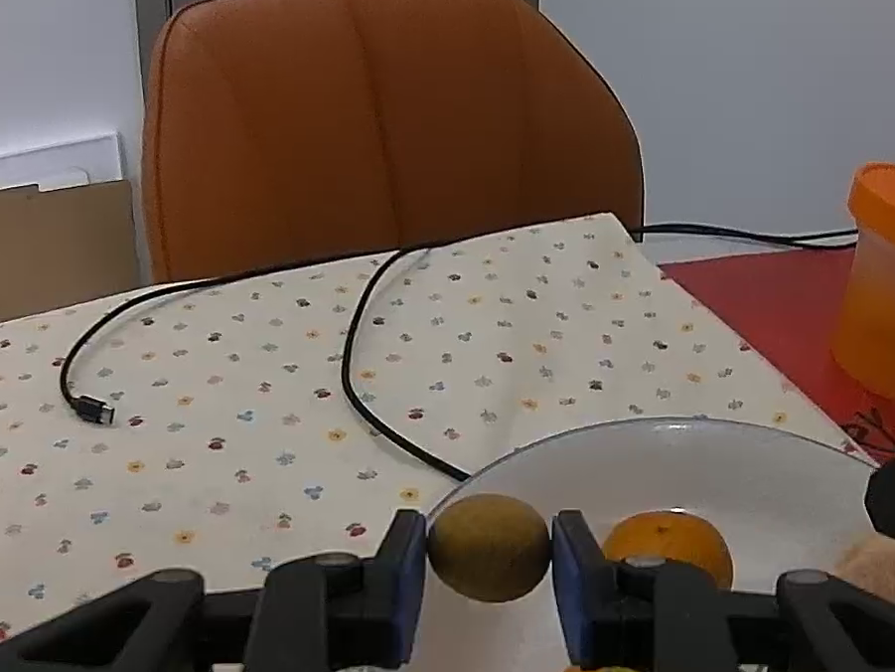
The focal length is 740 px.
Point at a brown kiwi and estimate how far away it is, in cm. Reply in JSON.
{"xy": [487, 543], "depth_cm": 14.0}
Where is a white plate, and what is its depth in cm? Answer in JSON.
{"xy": [785, 498], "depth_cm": 25.5}
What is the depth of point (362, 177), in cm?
59.8
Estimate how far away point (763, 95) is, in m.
1.028
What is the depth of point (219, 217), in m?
0.459
